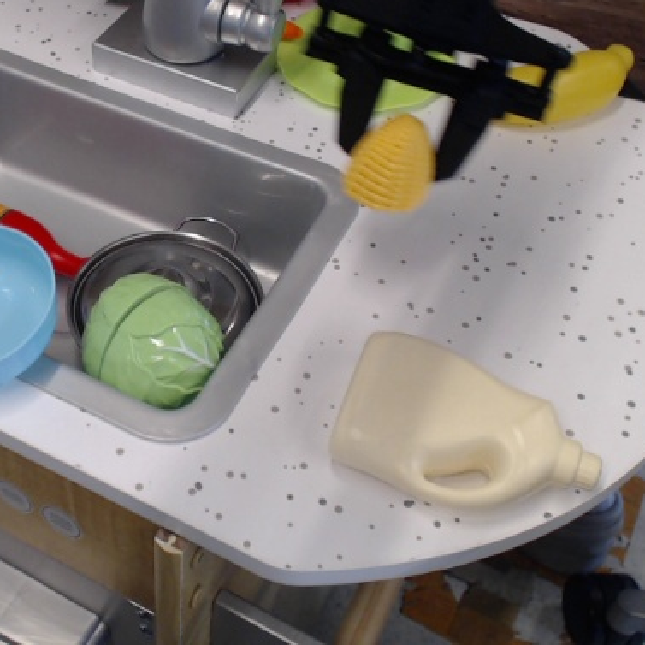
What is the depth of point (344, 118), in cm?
43.2
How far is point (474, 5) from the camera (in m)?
0.39
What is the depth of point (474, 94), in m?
0.41
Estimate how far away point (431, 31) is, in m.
0.40
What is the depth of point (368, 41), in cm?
41.6
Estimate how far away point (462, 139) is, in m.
0.42
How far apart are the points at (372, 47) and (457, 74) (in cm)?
3.6
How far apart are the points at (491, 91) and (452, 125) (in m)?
0.02
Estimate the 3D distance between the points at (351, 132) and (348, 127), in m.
0.003
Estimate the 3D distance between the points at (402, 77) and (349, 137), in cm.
3.3
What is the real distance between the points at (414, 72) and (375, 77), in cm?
1.7
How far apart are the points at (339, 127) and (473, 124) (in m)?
0.06
